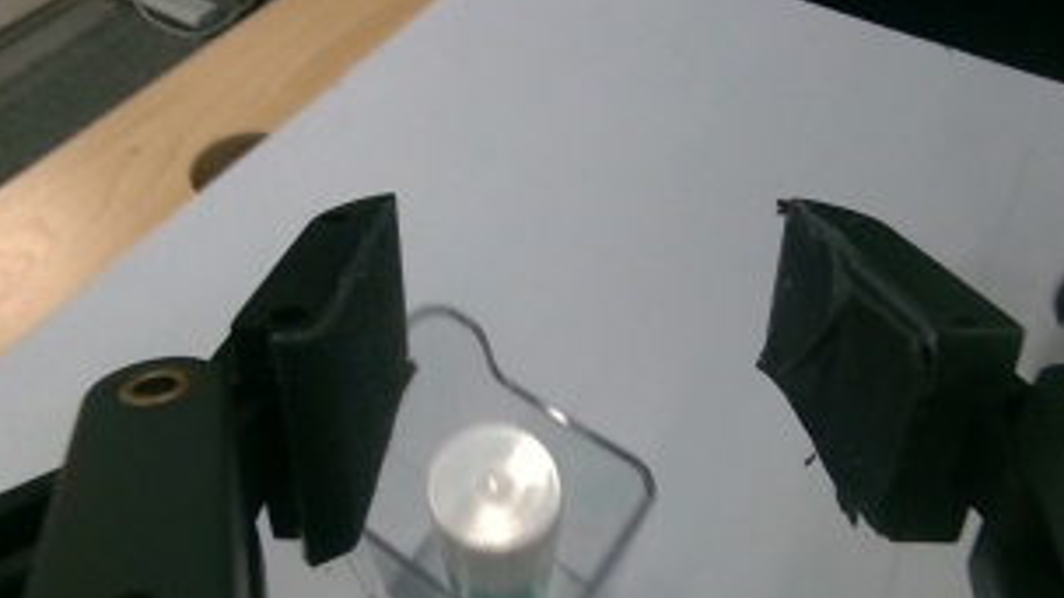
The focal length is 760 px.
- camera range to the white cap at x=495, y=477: 13.9 cm.
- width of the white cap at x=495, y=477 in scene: 2.3 cm.
